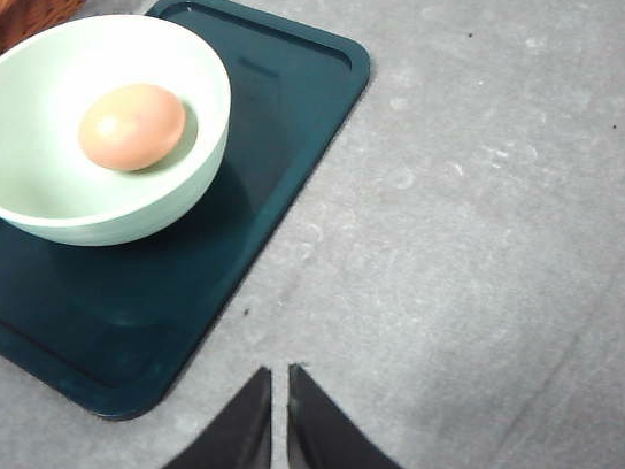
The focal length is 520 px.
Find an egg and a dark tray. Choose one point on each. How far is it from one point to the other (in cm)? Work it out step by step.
Egg: pixel (132, 127), depth ≈ 26.9 cm
Dark tray: pixel (103, 323), depth ≈ 25.9 cm
Difference in the image plane ≈ 10.1 cm
Depth difference = 26.9 − 25.9 = 1.0 cm
Distance = √(difference in the image plane² + depth difference²) = √(10.1² + 1.0²) = 10.1 cm
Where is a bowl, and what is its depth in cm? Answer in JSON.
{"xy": [20, 162], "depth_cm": 27.1}
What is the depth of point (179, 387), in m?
0.245
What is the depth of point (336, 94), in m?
0.319
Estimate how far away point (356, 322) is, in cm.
25.5
